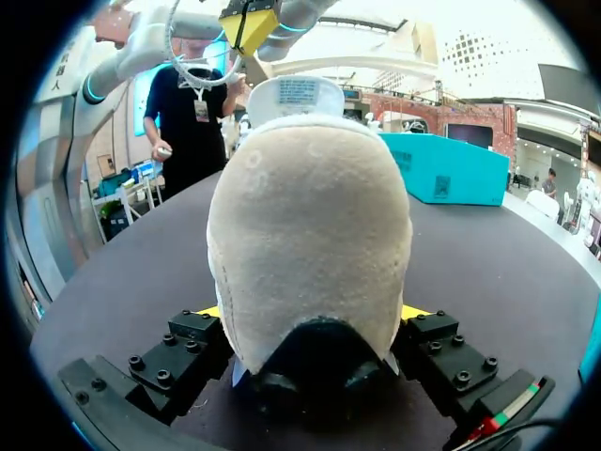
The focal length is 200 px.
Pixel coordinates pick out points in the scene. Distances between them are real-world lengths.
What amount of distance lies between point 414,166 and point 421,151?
0.04 meters

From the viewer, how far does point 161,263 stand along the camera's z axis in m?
0.19

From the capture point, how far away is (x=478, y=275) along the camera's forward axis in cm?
15.5

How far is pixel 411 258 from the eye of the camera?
0.637 ft

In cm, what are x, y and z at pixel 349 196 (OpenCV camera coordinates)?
(0.9, -0.9, 4.9)

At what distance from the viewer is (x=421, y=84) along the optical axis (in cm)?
403.6

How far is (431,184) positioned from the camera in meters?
0.34

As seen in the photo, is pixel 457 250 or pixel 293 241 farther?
pixel 457 250

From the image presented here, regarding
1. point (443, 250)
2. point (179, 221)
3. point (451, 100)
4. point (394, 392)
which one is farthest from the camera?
point (451, 100)

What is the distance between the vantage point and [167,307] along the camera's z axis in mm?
130

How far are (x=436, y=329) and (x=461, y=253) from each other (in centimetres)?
18.8

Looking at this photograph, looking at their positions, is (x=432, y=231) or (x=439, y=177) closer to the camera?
(x=432, y=231)

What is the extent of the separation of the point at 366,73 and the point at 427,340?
636.1 cm

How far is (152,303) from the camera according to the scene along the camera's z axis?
13.0 cm

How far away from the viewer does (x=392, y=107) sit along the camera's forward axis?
4.63m

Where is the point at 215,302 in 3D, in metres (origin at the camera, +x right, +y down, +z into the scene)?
(-0.083, 0.060, 0.145)

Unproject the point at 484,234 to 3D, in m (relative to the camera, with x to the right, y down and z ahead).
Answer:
(0.276, 0.006, 0.234)

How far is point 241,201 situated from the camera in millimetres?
50

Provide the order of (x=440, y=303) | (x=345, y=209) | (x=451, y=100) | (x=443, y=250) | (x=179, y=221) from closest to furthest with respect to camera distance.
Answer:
(x=345, y=209), (x=440, y=303), (x=443, y=250), (x=179, y=221), (x=451, y=100)

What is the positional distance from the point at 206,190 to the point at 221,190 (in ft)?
1.78

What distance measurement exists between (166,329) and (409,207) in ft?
1.28

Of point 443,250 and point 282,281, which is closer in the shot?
point 282,281

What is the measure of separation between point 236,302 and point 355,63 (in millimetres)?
5863
